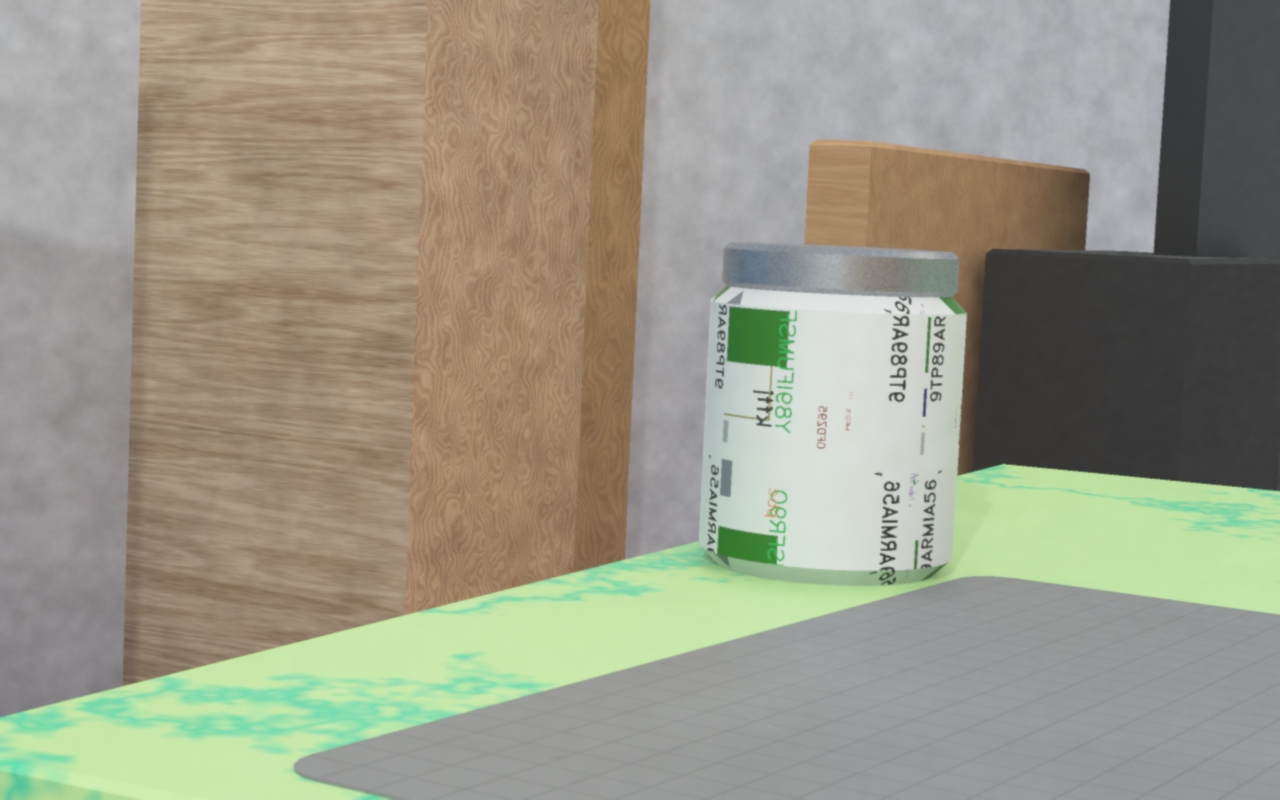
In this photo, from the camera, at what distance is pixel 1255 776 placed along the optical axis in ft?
1.622

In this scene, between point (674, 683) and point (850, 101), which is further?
point (850, 101)

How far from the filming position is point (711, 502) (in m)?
0.748

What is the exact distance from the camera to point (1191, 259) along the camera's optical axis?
1706 millimetres

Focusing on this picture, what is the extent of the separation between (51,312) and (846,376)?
7.504 feet

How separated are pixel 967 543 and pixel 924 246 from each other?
0.860 metres

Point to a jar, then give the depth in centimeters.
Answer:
[833,413], 71.8 centimeters

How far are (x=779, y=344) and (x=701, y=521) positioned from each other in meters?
0.074

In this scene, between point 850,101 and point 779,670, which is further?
point 850,101

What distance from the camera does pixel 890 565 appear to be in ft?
2.384

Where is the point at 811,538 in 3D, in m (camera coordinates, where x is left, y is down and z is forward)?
(-0.055, 0.045, 0.722)

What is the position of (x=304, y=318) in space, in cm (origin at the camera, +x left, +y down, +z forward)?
(28.8, -7.0, 192.0)

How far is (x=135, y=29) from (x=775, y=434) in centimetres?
229.8

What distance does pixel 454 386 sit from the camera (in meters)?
1.931

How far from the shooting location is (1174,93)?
6.106ft

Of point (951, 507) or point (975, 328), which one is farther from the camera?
point (975, 328)

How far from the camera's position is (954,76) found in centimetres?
340.1

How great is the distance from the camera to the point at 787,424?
0.722 m
